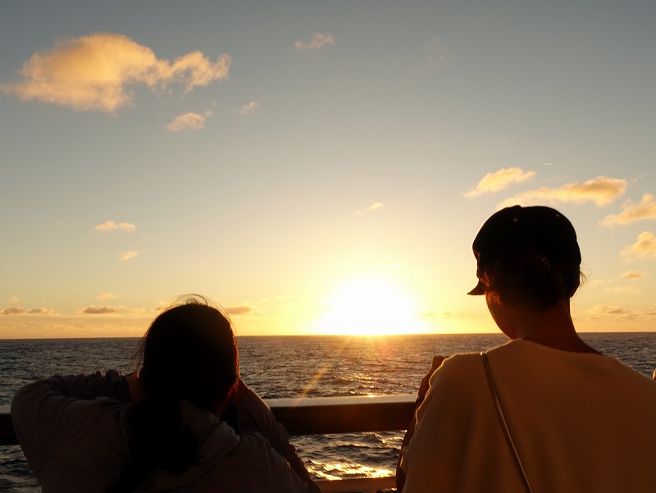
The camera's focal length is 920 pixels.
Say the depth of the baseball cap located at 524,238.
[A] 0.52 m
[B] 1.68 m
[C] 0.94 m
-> B
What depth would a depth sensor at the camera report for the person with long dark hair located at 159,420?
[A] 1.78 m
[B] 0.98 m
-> A
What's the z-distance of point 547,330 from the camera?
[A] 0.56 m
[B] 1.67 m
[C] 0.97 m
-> B
